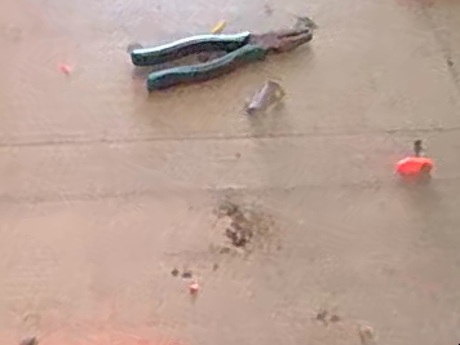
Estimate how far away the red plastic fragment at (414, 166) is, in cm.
66.4
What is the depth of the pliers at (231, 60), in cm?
76.3
